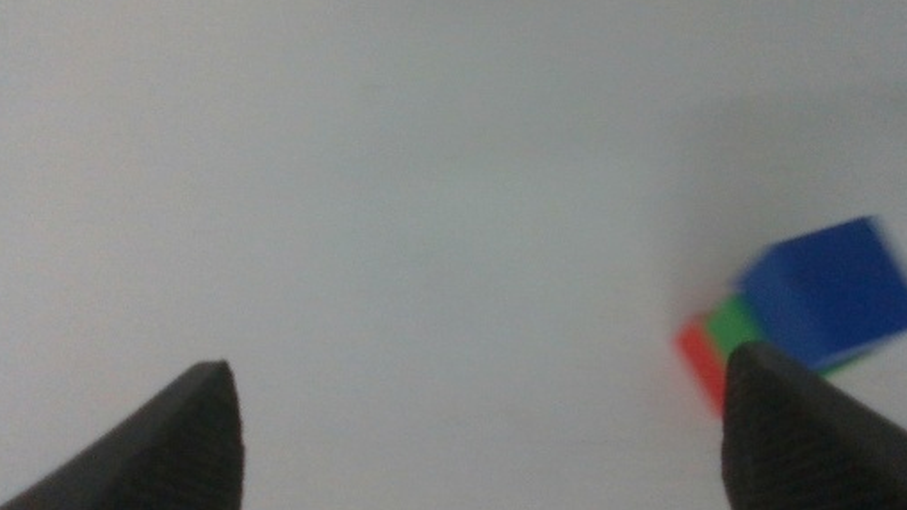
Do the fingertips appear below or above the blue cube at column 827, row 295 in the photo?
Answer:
Below
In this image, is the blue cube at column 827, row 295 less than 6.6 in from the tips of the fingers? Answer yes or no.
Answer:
No
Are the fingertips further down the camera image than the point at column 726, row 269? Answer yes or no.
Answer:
Yes
